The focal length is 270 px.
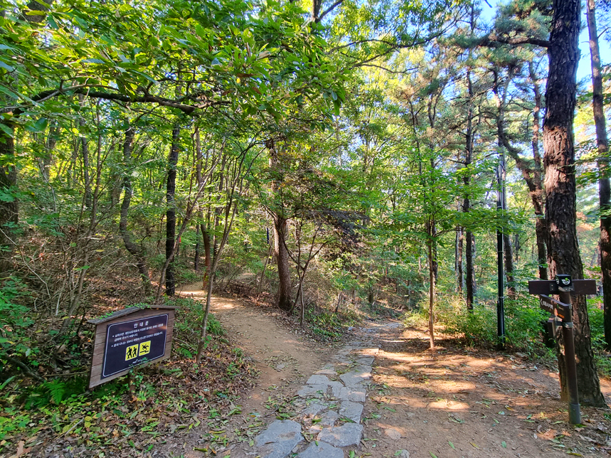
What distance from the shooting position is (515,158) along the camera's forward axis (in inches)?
330

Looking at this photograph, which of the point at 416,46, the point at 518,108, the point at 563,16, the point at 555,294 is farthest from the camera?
the point at 518,108

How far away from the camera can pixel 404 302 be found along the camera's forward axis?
63.0 ft

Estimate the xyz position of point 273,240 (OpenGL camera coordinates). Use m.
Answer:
(-1.12, -0.43, -9.79)

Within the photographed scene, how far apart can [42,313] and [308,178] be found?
5.32 m

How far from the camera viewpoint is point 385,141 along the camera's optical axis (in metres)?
13.4

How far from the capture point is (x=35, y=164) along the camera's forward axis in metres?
4.47

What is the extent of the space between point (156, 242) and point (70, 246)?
379 cm

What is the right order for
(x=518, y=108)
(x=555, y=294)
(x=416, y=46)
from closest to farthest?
1. (x=555, y=294)
2. (x=416, y=46)
3. (x=518, y=108)

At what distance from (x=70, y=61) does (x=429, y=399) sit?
585 centimetres

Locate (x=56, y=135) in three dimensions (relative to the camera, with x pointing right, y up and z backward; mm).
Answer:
(-2582, 975, -2934)

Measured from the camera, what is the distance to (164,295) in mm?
6550

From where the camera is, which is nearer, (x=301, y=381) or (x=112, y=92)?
(x=112, y=92)

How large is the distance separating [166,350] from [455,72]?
40.0ft

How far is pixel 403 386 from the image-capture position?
15.0 ft

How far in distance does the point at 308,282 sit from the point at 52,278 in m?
8.19

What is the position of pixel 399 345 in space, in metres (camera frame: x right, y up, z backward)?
(2.81, -3.44, -7.77)

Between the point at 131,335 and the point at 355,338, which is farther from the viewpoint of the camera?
the point at 355,338

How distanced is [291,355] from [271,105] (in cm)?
549

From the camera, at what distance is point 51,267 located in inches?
163

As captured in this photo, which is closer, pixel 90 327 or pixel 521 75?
pixel 90 327

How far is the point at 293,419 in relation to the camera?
344 centimetres

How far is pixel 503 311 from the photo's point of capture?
6231 millimetres
